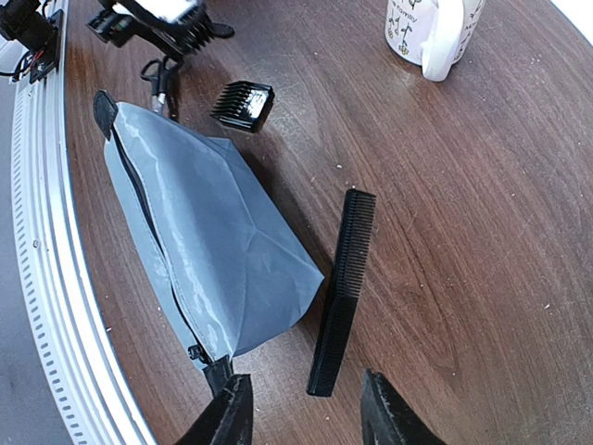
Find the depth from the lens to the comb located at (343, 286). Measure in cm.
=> 24.3 cm.
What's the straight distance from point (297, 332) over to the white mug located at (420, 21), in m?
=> 0.279 m.
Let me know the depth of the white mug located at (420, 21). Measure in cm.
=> 21.8 cm.
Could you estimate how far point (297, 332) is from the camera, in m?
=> 0.241 m.
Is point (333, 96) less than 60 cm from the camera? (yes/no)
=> Yes.
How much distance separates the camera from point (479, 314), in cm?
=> 22.5 cm.
